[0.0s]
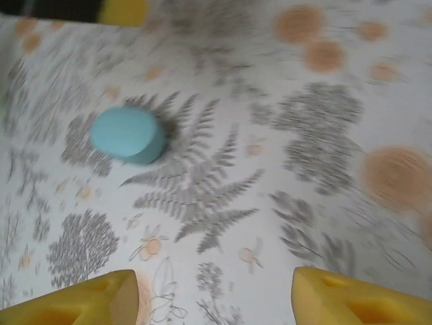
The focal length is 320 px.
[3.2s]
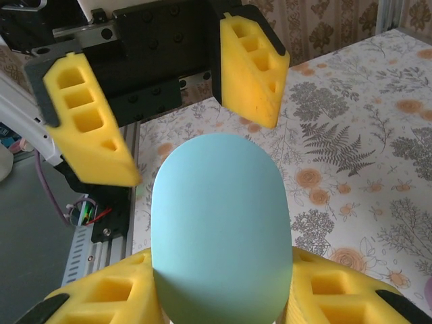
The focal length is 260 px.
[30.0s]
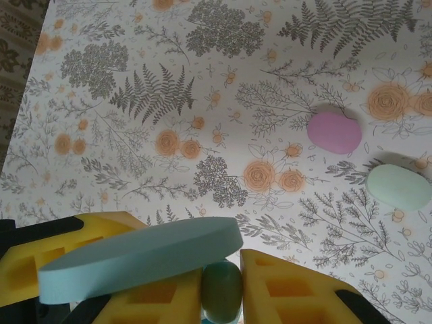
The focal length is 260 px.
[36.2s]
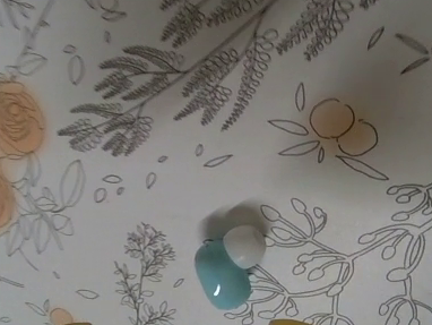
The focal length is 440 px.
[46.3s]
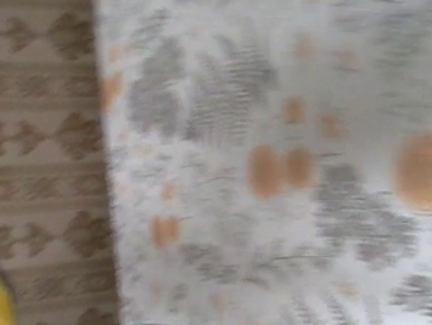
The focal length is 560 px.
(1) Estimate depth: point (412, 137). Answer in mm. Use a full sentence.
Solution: Point (412, 137) appears at a camera distance of 313 millimeters.
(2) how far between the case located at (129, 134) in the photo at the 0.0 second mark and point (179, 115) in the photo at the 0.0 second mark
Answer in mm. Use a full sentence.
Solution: A string stretched from the case located at (129, 134) in the photo at the 0.0 second mark to point (179, 115) in the photo at the 0.0 second mark would measure 47 millimeters.
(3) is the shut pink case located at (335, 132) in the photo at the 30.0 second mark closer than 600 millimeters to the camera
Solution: Yes
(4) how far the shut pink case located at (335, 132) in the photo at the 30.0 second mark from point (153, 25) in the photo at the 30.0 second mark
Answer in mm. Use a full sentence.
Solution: The 3D distance between the shut pink case located at (335, 132) in the photo at the 30.0 second mark and point (153, 25) in the photo at the 30.0 second mark comes to 333 millimeters.
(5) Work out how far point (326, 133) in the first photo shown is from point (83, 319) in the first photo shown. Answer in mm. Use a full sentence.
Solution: Measured in 3D, the distance from point (326, 133) in the first photo shown to point (83, 319) in the first photo shown is 193 millimeters.
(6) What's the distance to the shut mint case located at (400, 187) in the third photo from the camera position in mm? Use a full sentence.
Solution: The camera sees the shut mint case located at (400, 187) in the third photo at a depth of 269 millimeters.
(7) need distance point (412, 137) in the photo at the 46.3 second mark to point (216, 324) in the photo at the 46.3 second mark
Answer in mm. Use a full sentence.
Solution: As the crow flies, point (412, 137) in the photo at the 46.3 second mark to point (216, 324) in the photo at the 46.3 second mark is 273 millimeters.
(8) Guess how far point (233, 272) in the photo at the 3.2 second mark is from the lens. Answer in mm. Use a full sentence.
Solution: Point (233, 272) in the photo at the 3.2 second mark has a depth from the camera of 72 millimeters.
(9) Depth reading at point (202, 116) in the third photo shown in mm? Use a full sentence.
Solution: Point (202, 116) in the third photo shown appears at a camera distance of 383 millimeters.
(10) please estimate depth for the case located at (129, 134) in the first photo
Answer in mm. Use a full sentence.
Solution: Looking through the camera, the case located at (129, 134) in the first photo is about 236 millimeters away.
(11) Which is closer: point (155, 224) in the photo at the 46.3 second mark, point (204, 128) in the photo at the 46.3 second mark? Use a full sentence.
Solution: Of the two, point (155, 224) in the photo at the 46.3 second mark and point (204, 128) in the photo at the 46.3 second mark, the one nearest the camera is point (204, 128) in the photo at the 46.3 second mark.
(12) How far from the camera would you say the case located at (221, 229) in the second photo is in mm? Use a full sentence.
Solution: The case located at (221, 229) in the second photo appears at a camera distance of 73 millimeters.
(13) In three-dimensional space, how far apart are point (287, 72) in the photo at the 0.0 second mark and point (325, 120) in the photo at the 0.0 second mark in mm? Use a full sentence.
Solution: Measured point to point, point (287, 72) in the photo at the 0.0 second mark and point (325, 120) in the photo at the 0.0 second mark are 51 millimeters apart.
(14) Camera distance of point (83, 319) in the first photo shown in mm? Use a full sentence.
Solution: The camera sees point (83, 319) in the first photo shown at a depth of 64 millimeters.
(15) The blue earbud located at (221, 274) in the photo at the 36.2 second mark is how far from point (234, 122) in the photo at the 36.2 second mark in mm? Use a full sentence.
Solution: The direct distance between point (234, 122) in the photo at the 36.2 second mark and the blue earbud located at (221, 274) in the photo at the 36.2 second mark works out to 44 millimeters.
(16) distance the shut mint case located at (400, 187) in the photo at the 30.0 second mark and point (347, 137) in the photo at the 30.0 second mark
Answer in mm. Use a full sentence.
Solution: Measured in 3D, the distance from the shut mint case located at (400, 187) in the photo at the 30.0 second mark to point (347, 137) in the photo at the 30.0 second mark is 73 millimeters.
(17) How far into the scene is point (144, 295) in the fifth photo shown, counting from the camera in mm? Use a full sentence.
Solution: In camera coordinates, point (144, 295) in the fifth photo shown has a depth of 660 millimeters.
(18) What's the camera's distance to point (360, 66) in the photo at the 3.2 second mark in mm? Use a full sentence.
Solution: The camera sees point (360, 66) in the photo at the 3.2 second mark at a depth of 600 millimeters.
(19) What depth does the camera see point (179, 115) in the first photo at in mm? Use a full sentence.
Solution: The image puts point (179, 115) in the first photo at a depth of 261 millimeters.
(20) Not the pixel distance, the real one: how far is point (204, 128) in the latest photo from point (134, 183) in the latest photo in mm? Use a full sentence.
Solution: Taking depth into account, point (204, 128) in the latest photo and point (134, 183) in the latest photo are 188 millimeters apart.
